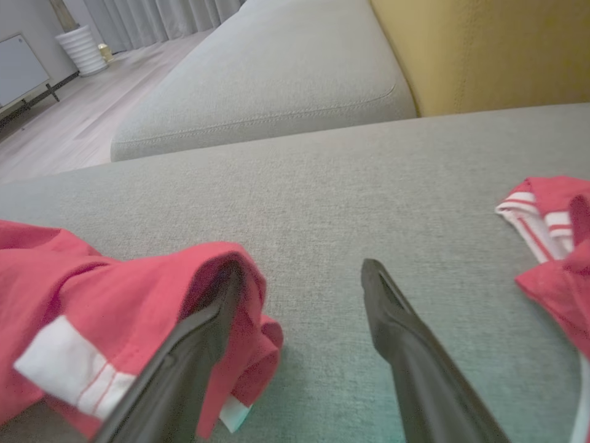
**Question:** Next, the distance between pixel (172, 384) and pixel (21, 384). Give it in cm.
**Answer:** 11

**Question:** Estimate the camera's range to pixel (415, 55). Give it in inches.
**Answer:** 20

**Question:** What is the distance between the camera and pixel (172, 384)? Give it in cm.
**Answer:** 6

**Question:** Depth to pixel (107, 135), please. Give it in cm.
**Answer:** 160

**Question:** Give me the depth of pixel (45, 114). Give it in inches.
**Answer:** 89

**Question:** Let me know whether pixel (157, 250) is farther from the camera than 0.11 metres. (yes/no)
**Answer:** yes

